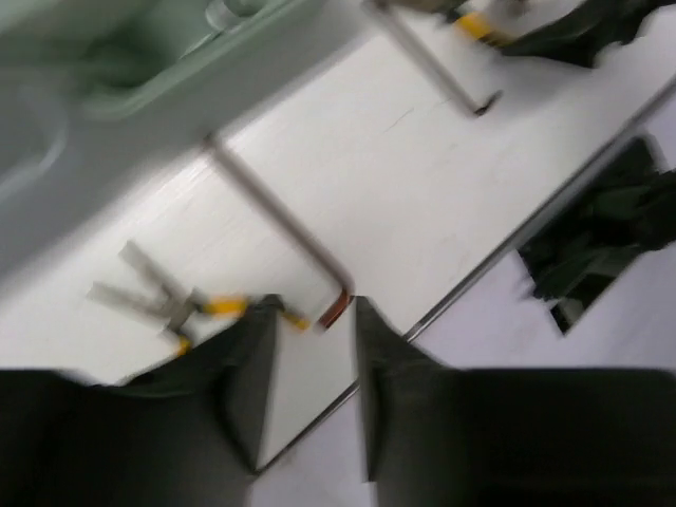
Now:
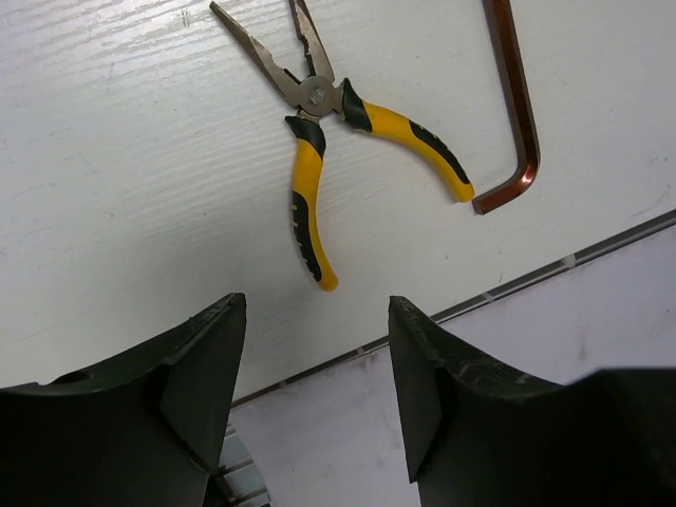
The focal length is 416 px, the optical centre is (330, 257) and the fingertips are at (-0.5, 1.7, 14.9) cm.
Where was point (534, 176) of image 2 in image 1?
[354, 289]
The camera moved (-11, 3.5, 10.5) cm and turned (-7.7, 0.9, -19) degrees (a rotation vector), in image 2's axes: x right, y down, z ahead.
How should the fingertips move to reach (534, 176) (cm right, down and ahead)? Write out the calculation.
Match in image 1: (354, 289)
Lens distortion: small
Without the rotation = (354, 289) rotated by (7.7, -0.9, 19) degrees = (345, 239)
Disparity in x = 345 - 534 = -189 px
Pixels from centre = 345 - 330 = 15 px
Depth = (focal length × move right - pixels from centre × move ahead) / disparity = (416 × (-11) - 15 × 10.5) / (-189) = (-4576 - 157.5) / (-189) = -4733.5 / (-189) = 25.0 cm
Right of the camera ≈ 12.5 cm
Down from the camera ≈ -4.9 cm
From the fingertips = (right, down, depth) - fingertips = (12.5, -4.9, 25.0) - (-0.5, 1.7, 14.9) = (13.0, -6.6, 10.1) cm
Between the fingers? no
